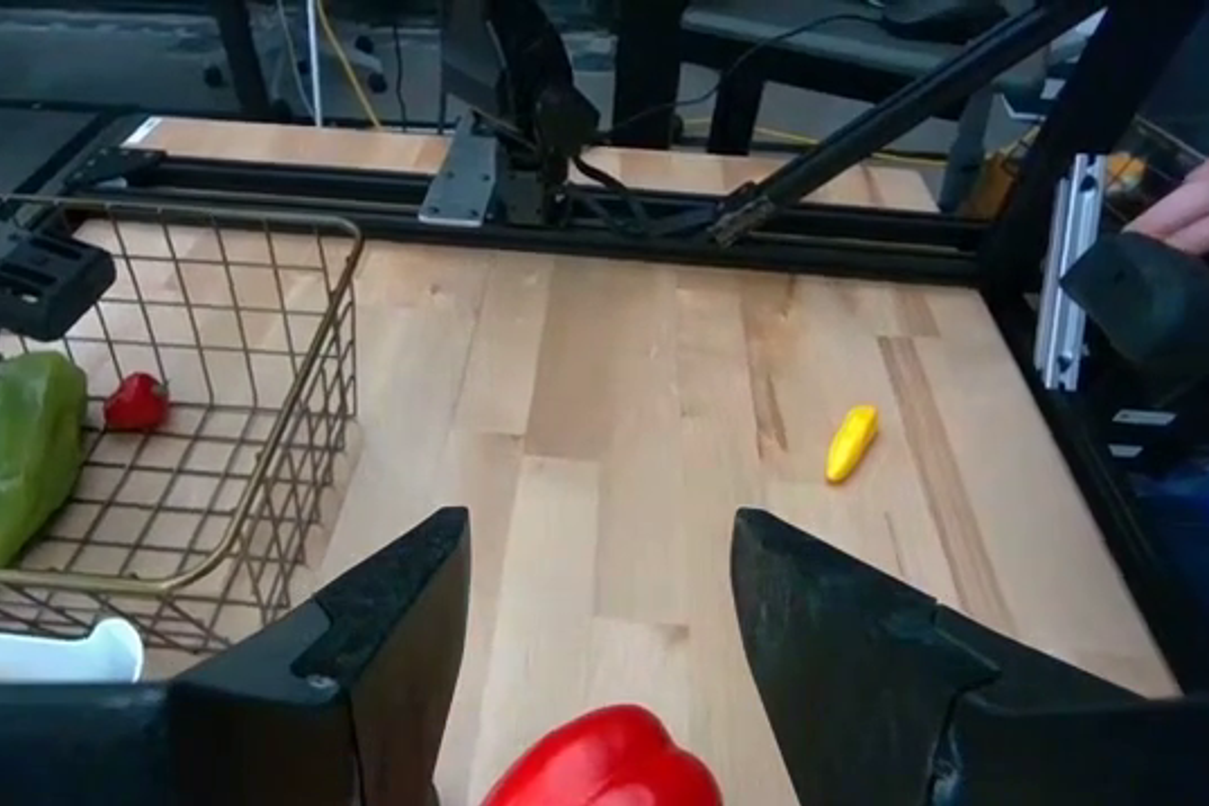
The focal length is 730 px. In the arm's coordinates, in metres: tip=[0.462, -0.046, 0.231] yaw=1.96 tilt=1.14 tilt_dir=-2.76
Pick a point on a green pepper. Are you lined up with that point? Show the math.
Green pepper: at (19, 464)
Going straight down, the gripper lands: below the image
Gap right in the image ≈ -0.273 m
Gap up in the image ≈ 0.177 m
Image right, in the arm's axes = (cos(yaw), sin(yaw)) = (cos(1.96), sin(1.96)) = (-0.379, 0.925)
Image up, in the arm's axes = (-sin(yaw), cos(yaw)) = (-0.925, -0.379)
Move = gap right * image right + gap up * image up = -0.273 * (-0.379, 0.925) + 0.177 * (-0.925, -0.379) = (-0.060, -0.320) m
Target = tip + move = (0.462, -0.046) + (-0.060, -0.320) = (0.402, -0.366) m
Distance to move = sqrt((-0.060)^2 + (-0.320)^2) = 0.326 m
Lined up (within 0.02 m)? 0.326 >= 0.02, so no
